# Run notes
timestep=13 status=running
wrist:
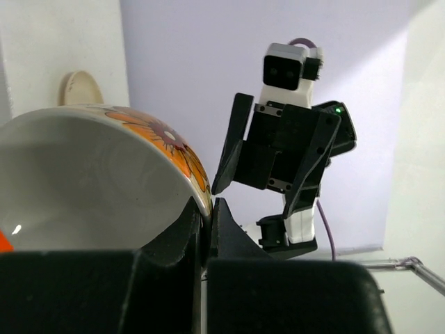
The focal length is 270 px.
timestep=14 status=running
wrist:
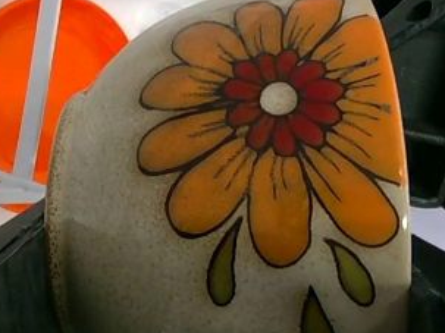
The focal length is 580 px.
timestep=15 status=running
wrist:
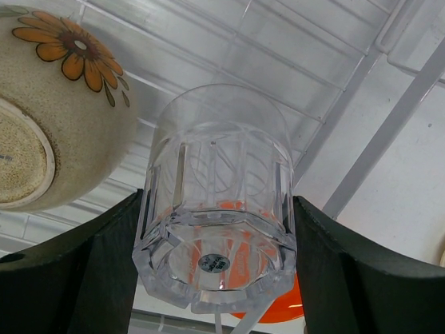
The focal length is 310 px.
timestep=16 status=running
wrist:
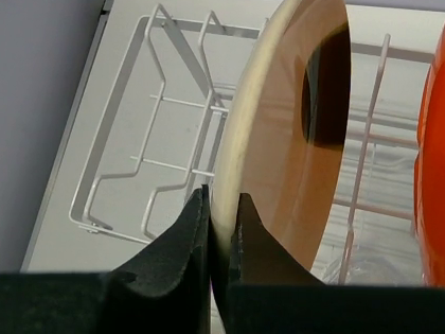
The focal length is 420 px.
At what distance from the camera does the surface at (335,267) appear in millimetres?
457

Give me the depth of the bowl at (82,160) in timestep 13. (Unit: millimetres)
166

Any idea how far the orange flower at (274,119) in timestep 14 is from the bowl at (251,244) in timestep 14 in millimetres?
21

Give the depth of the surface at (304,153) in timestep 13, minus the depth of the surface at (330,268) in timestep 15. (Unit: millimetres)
205

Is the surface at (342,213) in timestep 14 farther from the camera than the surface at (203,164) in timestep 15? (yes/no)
No.

